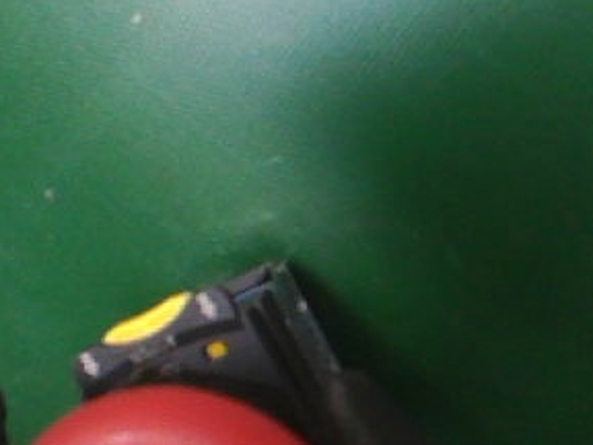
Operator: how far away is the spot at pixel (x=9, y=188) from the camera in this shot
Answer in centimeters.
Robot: Somewhere near 17.2 cm.
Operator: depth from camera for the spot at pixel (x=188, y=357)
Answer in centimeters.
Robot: The camera is 12.5 cm from the spot at pixel (x=188, y=357).
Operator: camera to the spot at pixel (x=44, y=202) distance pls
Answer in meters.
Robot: 0.171 m.
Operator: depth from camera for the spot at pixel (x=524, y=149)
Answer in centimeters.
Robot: Somewhere near 15.9 cm.
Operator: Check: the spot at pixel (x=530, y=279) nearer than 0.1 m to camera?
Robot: No.
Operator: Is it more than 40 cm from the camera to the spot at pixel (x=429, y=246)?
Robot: No.
